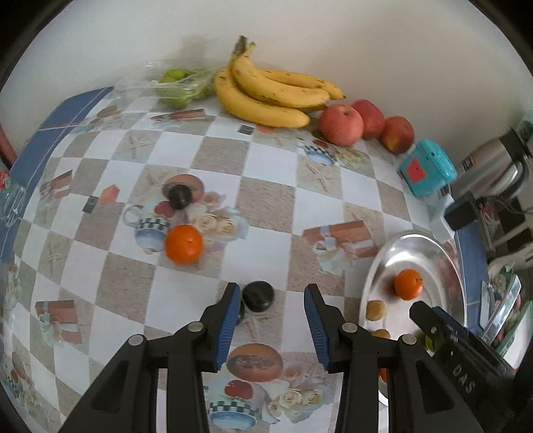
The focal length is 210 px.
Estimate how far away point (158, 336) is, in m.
0.156
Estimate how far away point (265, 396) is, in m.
0.152
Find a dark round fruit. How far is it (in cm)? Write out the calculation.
Position in the image: (258, 293)
Edges: (258, 280), (258, 312)
Apparent span = 312 - 280 = 32 px
Physical span ≈ 2.8 cm
Depth = focal length × physical span / apparent span = 210 × 2.8 / 32 = 18.4 cm
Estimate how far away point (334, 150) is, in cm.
29.6
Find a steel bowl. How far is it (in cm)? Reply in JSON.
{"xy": [413, 250], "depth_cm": 23.7}
